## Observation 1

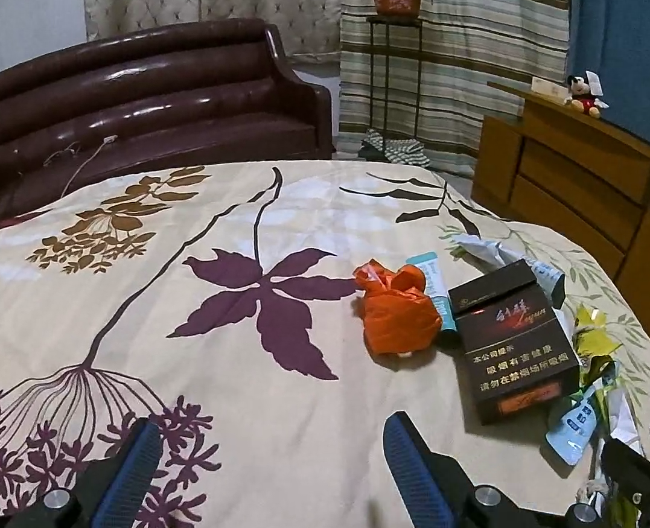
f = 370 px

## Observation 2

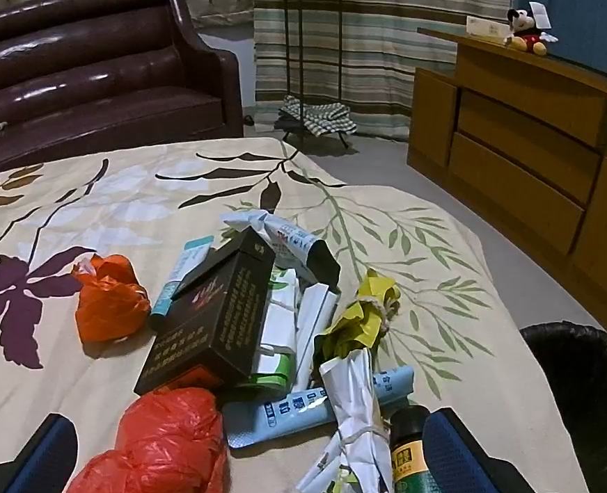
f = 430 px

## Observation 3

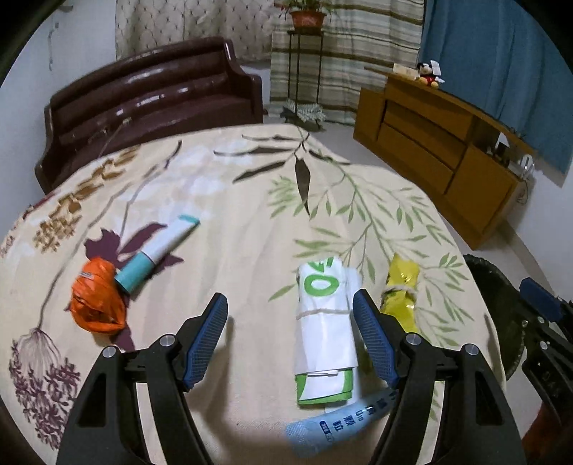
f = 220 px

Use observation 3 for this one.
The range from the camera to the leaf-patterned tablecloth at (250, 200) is 20.5 centimeters.
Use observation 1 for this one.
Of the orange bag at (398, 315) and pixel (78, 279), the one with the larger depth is pixel (78, 279).
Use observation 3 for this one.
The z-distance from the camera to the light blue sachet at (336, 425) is 8.1 centimeters.
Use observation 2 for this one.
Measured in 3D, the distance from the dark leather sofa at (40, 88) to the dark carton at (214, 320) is 209.0 centimeters.
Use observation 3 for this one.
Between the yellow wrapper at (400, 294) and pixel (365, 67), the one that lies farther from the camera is pixel (365, 67).
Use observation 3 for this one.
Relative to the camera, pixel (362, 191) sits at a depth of 22.1 centimeters.
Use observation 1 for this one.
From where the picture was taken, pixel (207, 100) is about 185.0 centimeters away.
